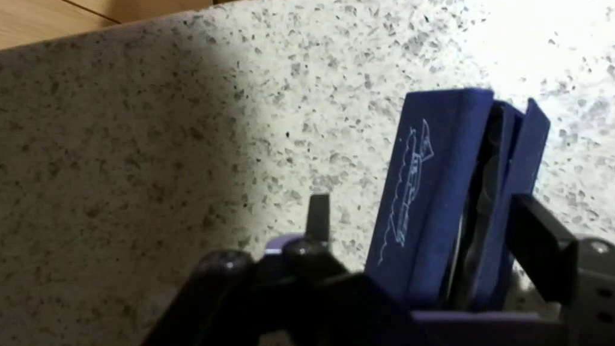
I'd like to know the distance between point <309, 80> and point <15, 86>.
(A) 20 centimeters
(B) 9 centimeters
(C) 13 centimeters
(A)
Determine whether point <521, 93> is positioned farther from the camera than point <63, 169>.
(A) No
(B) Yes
(A)
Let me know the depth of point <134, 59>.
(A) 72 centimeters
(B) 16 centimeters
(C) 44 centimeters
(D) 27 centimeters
(D)
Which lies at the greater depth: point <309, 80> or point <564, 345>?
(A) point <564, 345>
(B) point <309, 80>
(B)
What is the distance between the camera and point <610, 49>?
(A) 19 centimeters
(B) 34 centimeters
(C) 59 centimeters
(A)
